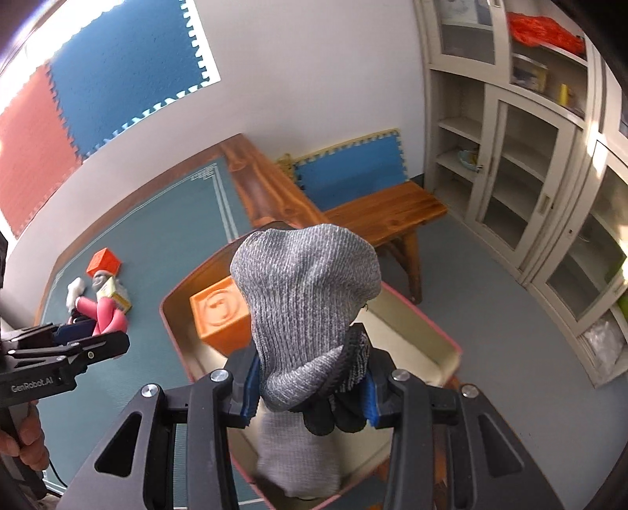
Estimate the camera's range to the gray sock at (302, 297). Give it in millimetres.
93 mm
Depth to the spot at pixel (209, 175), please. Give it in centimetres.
55.4 cm
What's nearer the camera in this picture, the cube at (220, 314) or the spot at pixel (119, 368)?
the cube at (220, 314)
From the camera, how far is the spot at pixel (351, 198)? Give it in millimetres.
1119 mm
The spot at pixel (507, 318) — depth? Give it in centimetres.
84.6 cm
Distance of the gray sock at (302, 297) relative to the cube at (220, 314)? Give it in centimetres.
14.4 cm
